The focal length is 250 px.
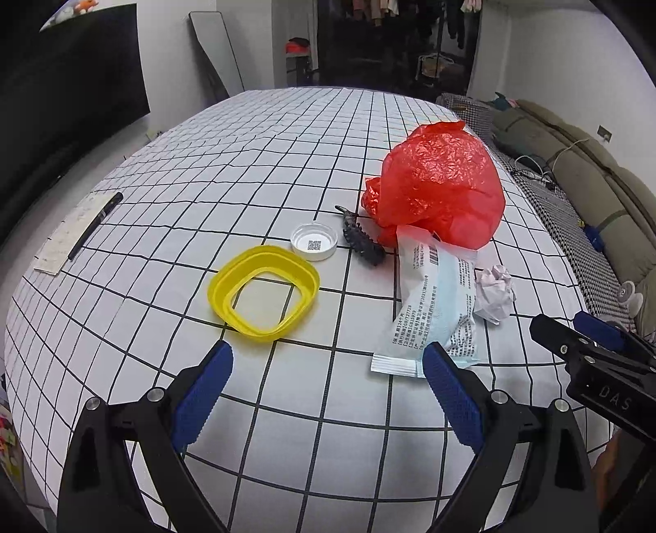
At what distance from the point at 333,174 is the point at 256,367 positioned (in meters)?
0.25

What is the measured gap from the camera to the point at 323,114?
502 millimetres

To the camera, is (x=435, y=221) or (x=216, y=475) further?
(x=435, y=221)

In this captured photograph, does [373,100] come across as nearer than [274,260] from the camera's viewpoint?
No

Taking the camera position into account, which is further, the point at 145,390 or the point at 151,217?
the point at 151,217

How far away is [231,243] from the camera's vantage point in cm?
22.1

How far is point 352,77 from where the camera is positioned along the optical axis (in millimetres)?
2731

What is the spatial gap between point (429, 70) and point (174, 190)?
3.41 meters

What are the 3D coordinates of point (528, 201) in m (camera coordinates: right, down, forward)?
(0.330, -0.120, 0.305)

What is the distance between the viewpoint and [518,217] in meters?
0.27

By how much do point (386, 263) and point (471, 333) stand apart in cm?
9.3

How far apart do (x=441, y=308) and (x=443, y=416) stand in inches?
2.75

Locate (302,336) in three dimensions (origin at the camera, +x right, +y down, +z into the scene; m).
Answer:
(-0.018, 0.042, 0.165)

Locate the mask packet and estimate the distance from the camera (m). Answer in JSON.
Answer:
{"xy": [435, 310], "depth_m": 0.142}

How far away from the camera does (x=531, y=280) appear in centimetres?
20.0

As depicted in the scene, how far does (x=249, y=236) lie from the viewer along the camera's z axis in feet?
0.74

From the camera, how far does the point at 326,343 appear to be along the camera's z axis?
162 millimetres

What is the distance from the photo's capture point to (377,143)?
1.252 ft
